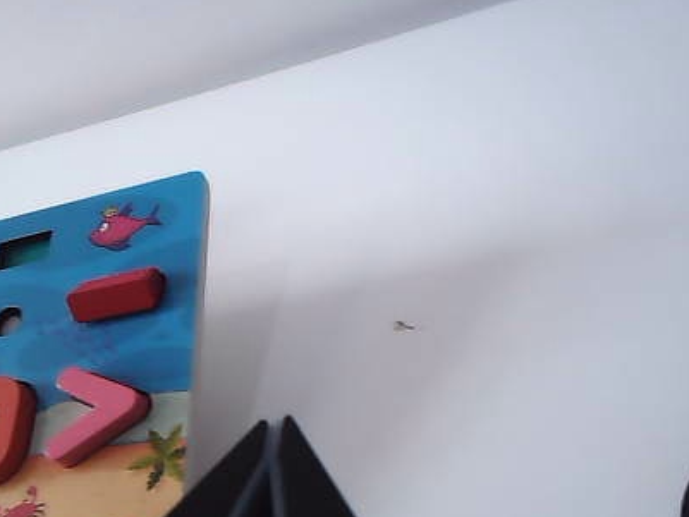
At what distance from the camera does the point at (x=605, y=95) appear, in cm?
about 37.1cm
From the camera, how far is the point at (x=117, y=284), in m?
about 0.266m
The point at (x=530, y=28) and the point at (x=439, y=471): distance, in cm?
about 30.7cm
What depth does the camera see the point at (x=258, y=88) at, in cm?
about 53.3cm
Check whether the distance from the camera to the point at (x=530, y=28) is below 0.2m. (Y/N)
N
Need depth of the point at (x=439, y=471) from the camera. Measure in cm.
about 23.4cm
